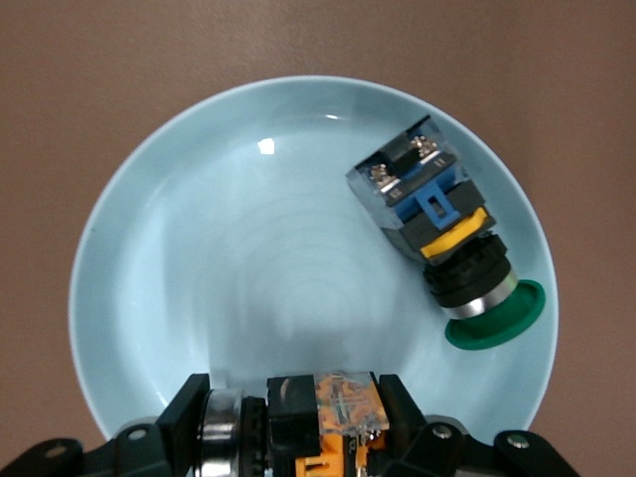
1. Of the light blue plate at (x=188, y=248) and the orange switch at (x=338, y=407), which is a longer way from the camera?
The light blue plate, I'd say.
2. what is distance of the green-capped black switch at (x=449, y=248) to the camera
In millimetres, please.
Roughly 124mm from the viewpoint.
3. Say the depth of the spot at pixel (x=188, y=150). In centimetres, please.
That's 14.8cm.
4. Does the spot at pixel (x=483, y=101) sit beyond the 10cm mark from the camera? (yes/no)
Yes
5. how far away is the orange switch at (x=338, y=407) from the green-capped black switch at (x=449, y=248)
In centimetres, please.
approx 6.5cm
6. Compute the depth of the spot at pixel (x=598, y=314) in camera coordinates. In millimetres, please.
Roughly 165mm from the viewpoint.
